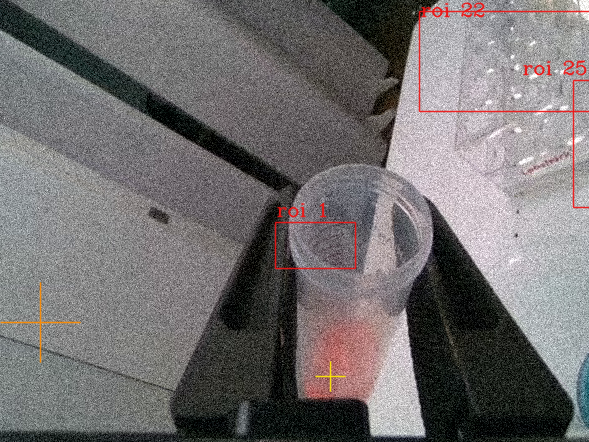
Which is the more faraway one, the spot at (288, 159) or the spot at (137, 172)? Comparing the spot at (137, 172) and the spot at (288, 159), the more distant object is the spot at (288, 159).
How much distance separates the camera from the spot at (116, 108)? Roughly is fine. Measured from the camera, the spot at (116, 108) is 40 in away.
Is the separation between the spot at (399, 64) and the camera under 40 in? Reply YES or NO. NO
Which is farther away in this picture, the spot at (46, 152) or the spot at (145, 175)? Between the spot at (46, 152) and the spot at (145, 175), the one lying at greater depth is the spot at (145, 175).
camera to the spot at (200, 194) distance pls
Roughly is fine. The z-distance from the camera to the spot at (200, 194) is 44 in.
